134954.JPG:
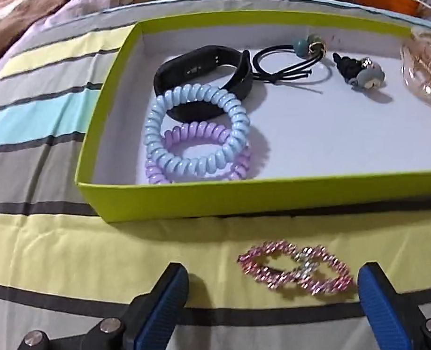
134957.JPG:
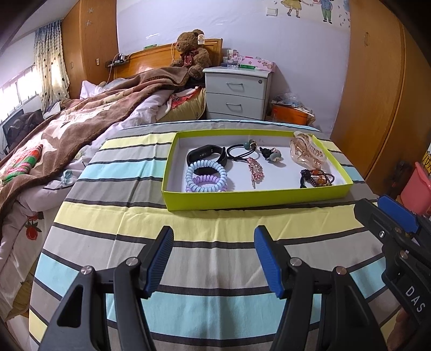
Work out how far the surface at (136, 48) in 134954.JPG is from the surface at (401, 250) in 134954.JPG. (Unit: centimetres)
From the surface at (136, 48) in 134954.JPG to the surface at (401, 250) in 134954.JPG it is 21.7 centimetres.
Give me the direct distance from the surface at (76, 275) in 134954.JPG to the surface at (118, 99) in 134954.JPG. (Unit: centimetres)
The 3D distance between the surface at (76, 275) in 134954.JPG and the surface at (118, 99) in 134954.JPG comes to 10.3 centimetres.
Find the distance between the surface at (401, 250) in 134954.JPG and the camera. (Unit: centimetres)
The distance from the camera to the surface at (401, 250) in 134954.JPG comes out to 11.8 centimetres.
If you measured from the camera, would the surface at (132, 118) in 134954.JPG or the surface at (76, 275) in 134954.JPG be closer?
Between the surface at (132, 118) in 134954.JPG and the surface at (76, 275) in 134954.JPG, the one that comes first in depth is the surface at (76, 275) in 134954.JPG.
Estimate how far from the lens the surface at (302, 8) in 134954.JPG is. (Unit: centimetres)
The depth of the surface at (302, 8) in 134954.JPG is 26.5 centimetres.
